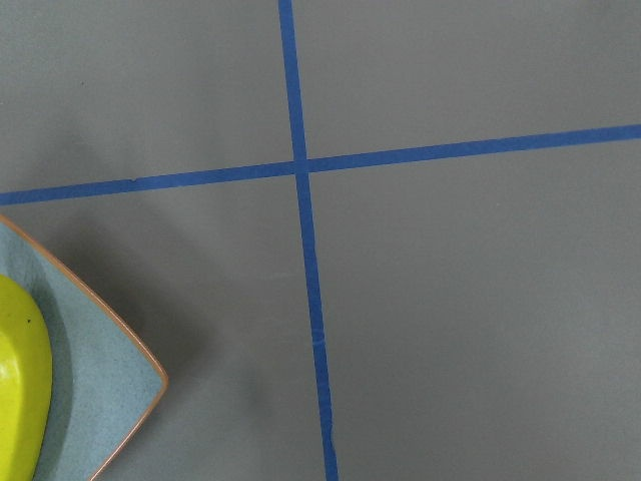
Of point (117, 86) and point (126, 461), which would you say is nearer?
point (117, 86)

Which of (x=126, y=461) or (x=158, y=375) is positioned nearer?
(x=158, y=375)

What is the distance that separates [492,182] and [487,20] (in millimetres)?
116

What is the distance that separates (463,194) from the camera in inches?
13.68

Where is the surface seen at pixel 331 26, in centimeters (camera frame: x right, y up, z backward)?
(0.8, 16.0, -34.4)

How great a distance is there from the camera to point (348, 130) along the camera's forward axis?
0.350 metres

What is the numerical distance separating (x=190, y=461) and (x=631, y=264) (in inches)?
14.95

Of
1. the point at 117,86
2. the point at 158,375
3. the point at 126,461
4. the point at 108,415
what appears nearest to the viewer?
the point at 158,375

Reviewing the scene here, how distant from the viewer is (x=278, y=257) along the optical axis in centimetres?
36.5

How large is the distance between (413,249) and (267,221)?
0.114 m

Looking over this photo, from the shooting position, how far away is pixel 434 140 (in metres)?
0.345

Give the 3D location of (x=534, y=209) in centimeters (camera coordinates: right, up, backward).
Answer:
(15.8, 2.4, -34.4)

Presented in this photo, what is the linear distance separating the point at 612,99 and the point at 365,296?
0.228 metres

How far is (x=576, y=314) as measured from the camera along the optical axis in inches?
13.73

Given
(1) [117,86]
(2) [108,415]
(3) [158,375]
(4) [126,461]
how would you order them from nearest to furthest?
(3) [158,375]
(2) [108,415]
(1) [117,86]
(4) [126,461]

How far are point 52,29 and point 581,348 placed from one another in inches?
18.79

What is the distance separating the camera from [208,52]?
0.354m

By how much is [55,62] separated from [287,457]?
1.204 ft

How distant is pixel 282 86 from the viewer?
0.351 metres

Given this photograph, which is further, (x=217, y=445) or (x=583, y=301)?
(x=217, y=445)

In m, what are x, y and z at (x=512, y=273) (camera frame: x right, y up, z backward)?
(0.144, -0.023, -0.350)

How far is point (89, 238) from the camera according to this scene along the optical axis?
377 mm

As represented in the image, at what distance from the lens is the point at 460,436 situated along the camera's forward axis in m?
0.366
